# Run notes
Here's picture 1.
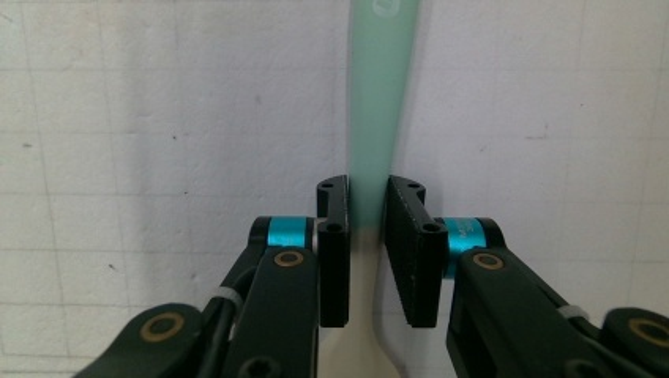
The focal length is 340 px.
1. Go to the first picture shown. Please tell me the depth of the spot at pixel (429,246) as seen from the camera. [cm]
7.0 cm
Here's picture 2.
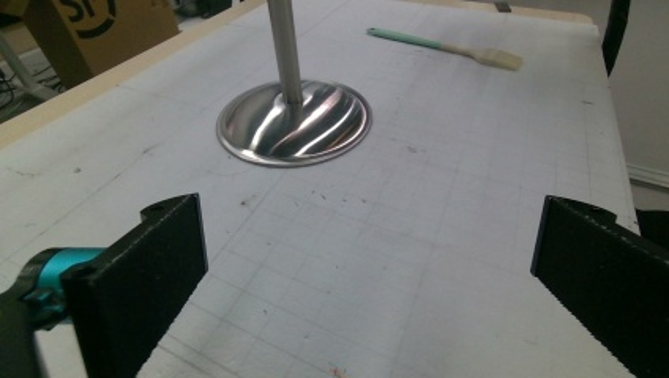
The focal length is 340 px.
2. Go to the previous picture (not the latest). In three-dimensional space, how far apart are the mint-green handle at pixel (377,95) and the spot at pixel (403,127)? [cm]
1.4 cm
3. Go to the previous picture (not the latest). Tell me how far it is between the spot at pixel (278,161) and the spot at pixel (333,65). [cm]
3.4 cm
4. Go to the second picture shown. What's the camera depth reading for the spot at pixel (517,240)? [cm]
22.5 cm
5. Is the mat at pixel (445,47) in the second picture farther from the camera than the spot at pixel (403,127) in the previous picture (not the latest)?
yes
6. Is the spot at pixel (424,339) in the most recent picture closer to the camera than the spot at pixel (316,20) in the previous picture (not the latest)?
no
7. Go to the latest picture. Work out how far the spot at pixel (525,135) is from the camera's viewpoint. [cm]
30.4 cm
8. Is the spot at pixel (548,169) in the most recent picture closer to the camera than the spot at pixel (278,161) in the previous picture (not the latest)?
no
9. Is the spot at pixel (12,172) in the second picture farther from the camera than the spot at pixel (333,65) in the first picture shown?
yes
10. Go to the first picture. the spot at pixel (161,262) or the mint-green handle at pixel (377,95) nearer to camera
the mint-green handle at pixel (377,95)
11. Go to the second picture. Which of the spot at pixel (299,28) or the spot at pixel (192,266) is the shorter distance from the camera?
the spot at pixel (192,266)
